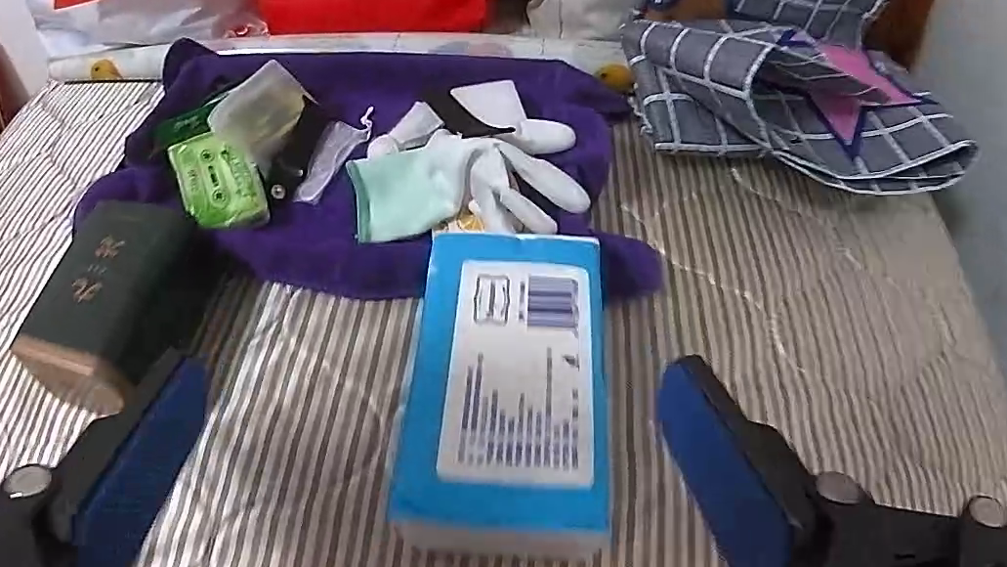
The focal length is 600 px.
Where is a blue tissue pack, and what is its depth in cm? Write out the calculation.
Location: (511, 390)
Edges: (405, 384), (609, 397)
Span in pixels = √((609 − 405)² + (397 − 384)²) = 204 px
True span ≈ 9.0 cm
Distance from the camera = focal length × true span / span in pixels = 600 × 9.0 / 204 = 26.5 cm
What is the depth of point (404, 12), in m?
0.55
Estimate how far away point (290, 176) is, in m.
0.42
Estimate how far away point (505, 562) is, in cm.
24.6
